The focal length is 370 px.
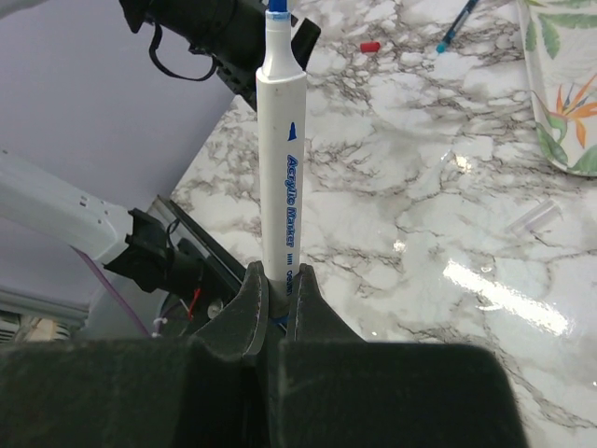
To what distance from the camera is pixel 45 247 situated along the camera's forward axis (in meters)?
0.699

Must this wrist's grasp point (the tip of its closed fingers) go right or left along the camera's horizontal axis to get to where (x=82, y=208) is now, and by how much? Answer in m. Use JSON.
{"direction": "left", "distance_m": 0.245}

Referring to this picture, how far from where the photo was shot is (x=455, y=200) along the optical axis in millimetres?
371

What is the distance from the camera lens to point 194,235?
25.13 inches

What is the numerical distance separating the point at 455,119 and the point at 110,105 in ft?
1.959

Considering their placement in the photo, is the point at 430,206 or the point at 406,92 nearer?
the point at 430,206

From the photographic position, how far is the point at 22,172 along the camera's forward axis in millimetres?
377

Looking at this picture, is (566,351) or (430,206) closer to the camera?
(566,351)

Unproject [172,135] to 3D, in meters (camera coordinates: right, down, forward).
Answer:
(-0.267, -0.187, 0.756)

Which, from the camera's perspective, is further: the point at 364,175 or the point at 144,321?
the point at 144,321

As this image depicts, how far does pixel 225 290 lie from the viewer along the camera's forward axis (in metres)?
0.523

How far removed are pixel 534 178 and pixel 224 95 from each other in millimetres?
640

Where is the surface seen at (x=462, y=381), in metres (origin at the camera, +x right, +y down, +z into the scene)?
(0.014, 0.014, 0.032)

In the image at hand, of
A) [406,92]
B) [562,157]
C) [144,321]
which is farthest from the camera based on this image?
[144,321]

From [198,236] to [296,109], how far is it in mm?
570

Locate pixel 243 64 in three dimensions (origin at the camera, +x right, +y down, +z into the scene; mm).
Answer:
(-55, -155, 351)

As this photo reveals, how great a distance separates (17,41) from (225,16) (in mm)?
465

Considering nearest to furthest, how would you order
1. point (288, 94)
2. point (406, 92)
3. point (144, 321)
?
point (288, 94) → point (406, 92) → point (144, 321)

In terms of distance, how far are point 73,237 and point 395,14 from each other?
546 millimetres

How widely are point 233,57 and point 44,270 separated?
0.626m

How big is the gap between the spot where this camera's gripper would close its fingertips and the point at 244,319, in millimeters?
60

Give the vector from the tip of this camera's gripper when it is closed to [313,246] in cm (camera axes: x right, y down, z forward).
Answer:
(2.2, 0.7, 31.3)

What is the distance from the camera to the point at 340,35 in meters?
0.623

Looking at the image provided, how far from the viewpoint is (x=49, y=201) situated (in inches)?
15.33

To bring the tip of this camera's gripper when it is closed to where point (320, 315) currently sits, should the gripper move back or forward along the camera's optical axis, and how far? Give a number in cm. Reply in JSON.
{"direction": "back", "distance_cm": 5.8}

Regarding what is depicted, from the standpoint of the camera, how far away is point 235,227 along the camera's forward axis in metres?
0.580

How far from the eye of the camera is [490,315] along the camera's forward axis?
1.013 feet
